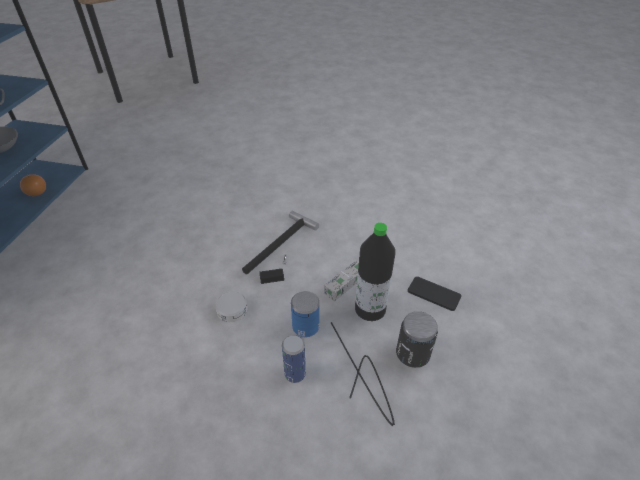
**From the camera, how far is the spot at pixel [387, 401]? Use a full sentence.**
Looking through the camera, the spot at pixel [387, 401] is about 109 centimetres away.

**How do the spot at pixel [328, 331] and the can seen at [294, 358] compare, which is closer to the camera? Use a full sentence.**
Of the spot at pixel [328, 331] and the can seen at [294, 358], the lower depth value goes to the can seen at [294, 358].

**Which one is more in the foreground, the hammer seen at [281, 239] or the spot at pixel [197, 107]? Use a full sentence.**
Looking at the hammer seen at [281, 239] and the spot at pixel [197, 107], what sits nearer the lens is the hammer seen at [281, 239].

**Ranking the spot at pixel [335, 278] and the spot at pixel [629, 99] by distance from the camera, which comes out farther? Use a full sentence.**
Of the spot at pixel [335, 278] and the spot at pixel [629, 99], the one with the larger depth is the spot at pixel [629, 99].

